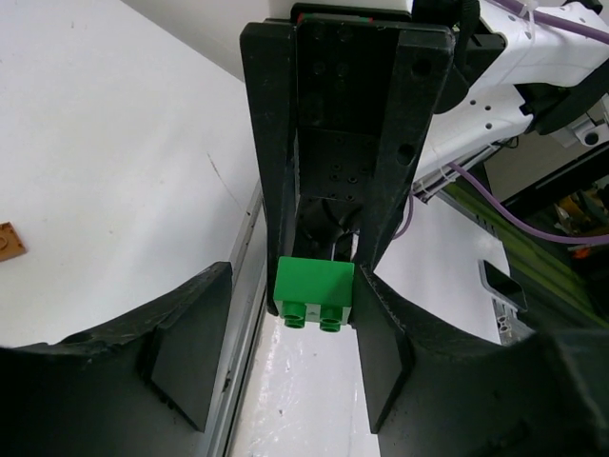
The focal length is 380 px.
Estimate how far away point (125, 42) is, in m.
0.572
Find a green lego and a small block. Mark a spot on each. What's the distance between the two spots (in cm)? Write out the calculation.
Green lego: pixel (314, 288), depth: about 15.7 cm
Small block: pixel (11, 247), depth: about 34.4 cm
Difference across the image: about 27.7 cm
Depth difference = 34.4 - 15.7 = 18.7 cm
Total distance = sqrt(difference across the image^2 + depth difference^2) = sqrt(27.7^2 + 18.7^2) = 33.4 cm
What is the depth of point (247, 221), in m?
0.533
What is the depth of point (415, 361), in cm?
6.7
